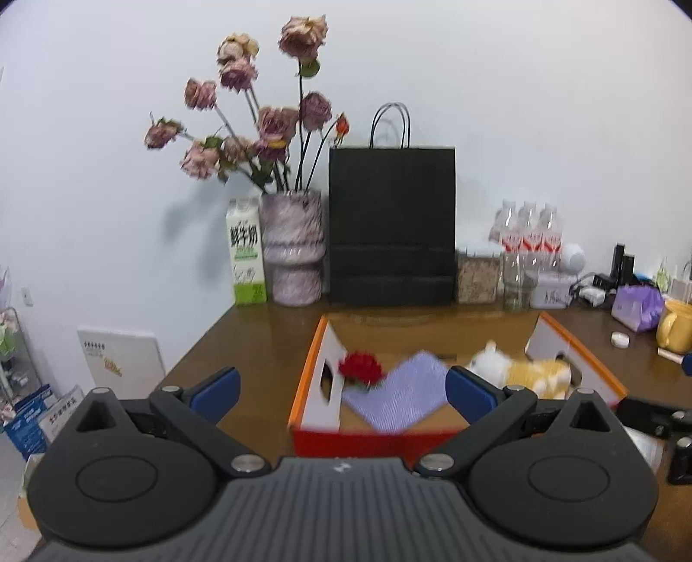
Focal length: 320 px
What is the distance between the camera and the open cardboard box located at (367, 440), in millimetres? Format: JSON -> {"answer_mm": 232}
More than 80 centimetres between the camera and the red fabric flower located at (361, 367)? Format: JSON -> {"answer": false}
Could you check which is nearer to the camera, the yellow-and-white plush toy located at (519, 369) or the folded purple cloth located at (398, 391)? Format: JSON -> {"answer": "yellow-and-white plush toy"}
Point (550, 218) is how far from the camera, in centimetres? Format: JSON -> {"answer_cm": 67.7}
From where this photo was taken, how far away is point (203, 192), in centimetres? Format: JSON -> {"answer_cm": 75.3}
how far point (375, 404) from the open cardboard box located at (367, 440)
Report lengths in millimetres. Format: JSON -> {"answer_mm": 133}
